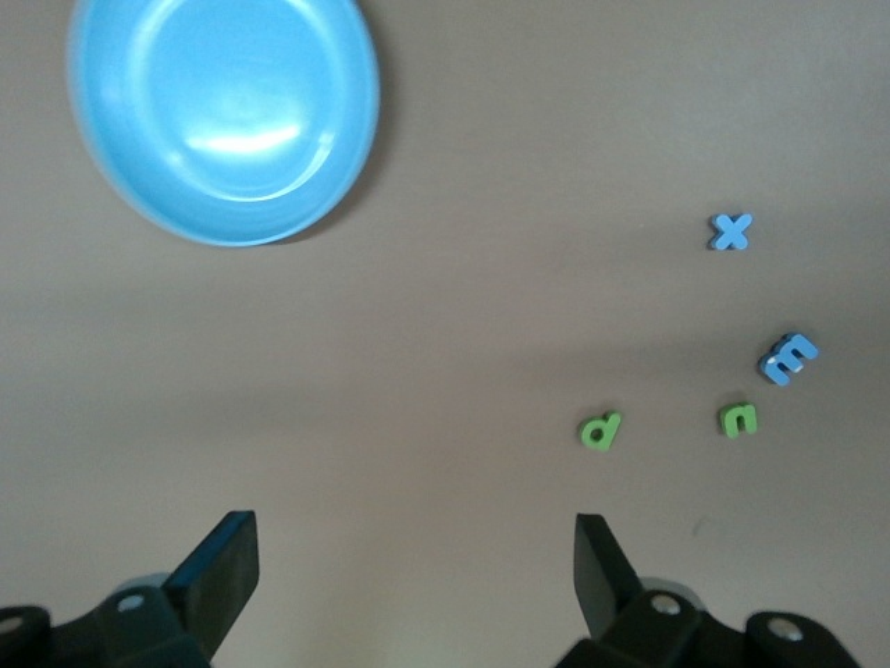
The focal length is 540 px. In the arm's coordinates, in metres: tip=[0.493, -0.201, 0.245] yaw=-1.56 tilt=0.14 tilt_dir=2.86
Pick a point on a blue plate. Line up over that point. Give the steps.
Blue plate: pixel (227, 112)
Where the gripper would land: (449, 348)
Gap right in the image ≈ -0.148 m
Gap up in the image ≈ 0.170 m
Image right, in the arm's axes = (cos(yaw), sin(yaw)) = (cos(-1.56), sin(-1.56)) = (0.011, -1.000)
Image up, in the arm's axes = (-sin(yaw), cos(yaw)) = (1.000, 0.011)
Move = gap right * image right + gap up * image up = -0.148 * (0.011, -1.000) + 0.170 * (1.000, 0.011) = (0.168, 0.150) m
Target = tip + move = (0.493, -0.201) + (0.168, 0.150) = (0.661, -0.051) m
Length of the move = sqrt(0.168^2 + 0.150^2) = 0.225 m
Lined up before the move (within 0.02 m)? 0.225 >= 0.02, so no
